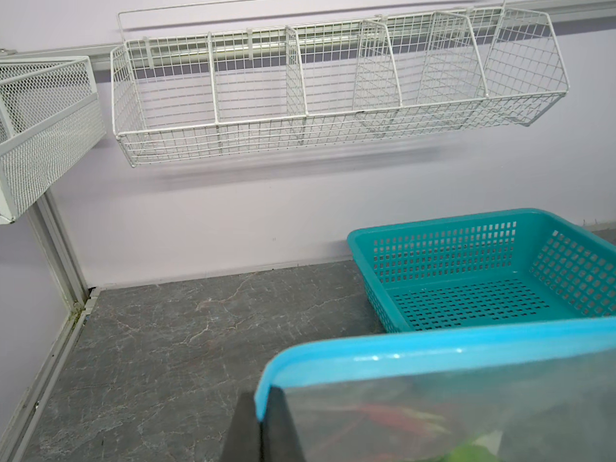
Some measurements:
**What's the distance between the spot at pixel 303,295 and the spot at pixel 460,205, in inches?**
14.8 in

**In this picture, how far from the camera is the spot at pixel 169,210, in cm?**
58.2 cm

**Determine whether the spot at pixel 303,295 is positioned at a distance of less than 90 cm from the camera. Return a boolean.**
true

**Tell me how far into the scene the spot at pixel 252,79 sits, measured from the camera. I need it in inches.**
19.8 in

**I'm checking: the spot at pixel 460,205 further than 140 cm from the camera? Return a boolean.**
false

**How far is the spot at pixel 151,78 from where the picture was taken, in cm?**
46.2 cm

